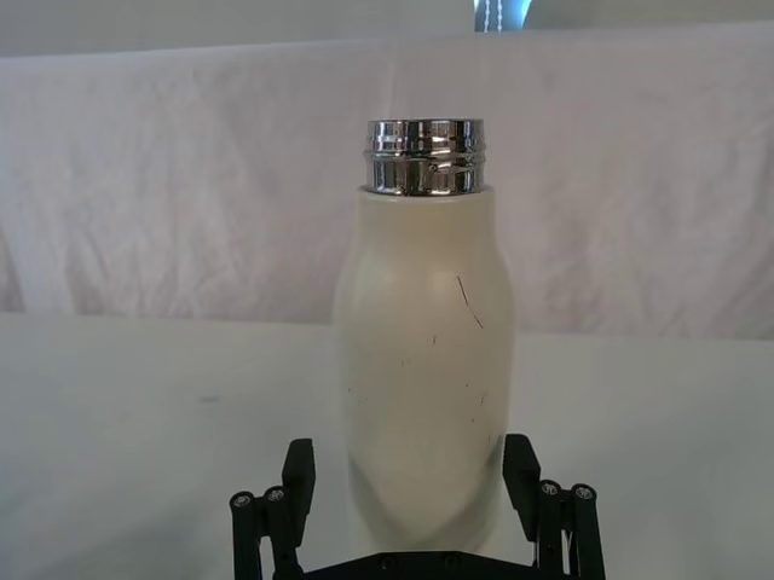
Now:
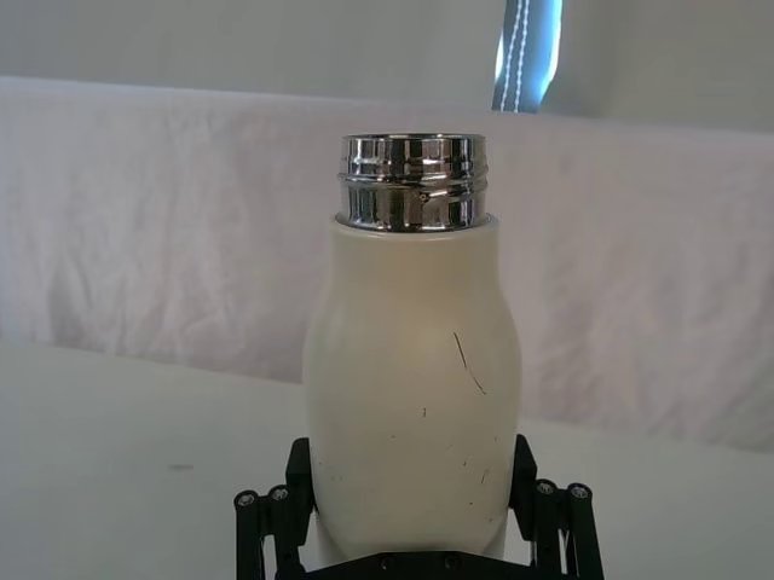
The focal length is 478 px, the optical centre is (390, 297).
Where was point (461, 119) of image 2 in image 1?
[445, 49]
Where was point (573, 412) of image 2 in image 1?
[578, 325]
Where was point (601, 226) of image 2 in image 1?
[589, 139]
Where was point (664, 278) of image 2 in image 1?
[655, 183]
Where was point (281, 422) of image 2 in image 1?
[301, 356]
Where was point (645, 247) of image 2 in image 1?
[633, 154]
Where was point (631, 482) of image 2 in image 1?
[634, 374]
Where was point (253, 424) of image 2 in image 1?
[275, 361]
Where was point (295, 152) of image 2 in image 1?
[283, 100]
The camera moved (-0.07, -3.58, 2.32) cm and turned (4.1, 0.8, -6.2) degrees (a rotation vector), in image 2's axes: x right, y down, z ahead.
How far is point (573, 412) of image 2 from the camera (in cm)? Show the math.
Same point in image 1: (578, 325)
Lens distortion: small
With the camera's turn undone = (578, 325) rotated by (-4.1, -0.8, 6.2) degrees = (566, 379)
Disparity in y = 379 - 412 = -33 px
Pixels from centre = 379 - 297 = 82 px
Depth = (focal length · move down - pixels from centre · move ahead) / disparity = (478 · (-3.58) - 82 · 2.32) / (-33) = (-1711.24 - 190.24) / (-33) = -1901.48 / (-33) = 57.6 cm
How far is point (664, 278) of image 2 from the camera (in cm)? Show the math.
Same point in image 1: (655, 183)
Lens distortion: small
With the camera's turn undone = (655, 183) rotated by (-4.1, -0.8, 6.2) degrees = (652, 247)
Disparity in y = 247 - 278 = -31 px
Pixels from centre = 247 - 297 = -50 px
Depth = (focal length · move down - pixels from centre · move ahead) / disparity = (478 · (-3.58) - (-50) · 2.32) / (-31) = (-1711.24 - (-116)) / (-31) = -1595.24 / (-31) = 51.5 cm
